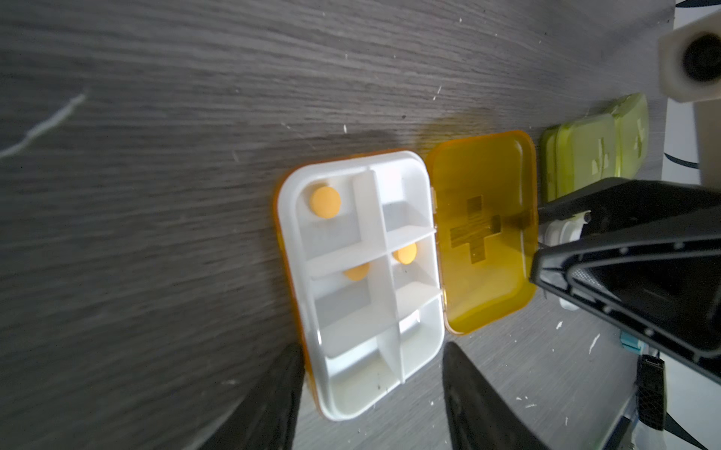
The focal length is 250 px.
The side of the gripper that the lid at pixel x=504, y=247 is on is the right.
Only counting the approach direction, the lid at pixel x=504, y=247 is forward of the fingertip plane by 6 cm.
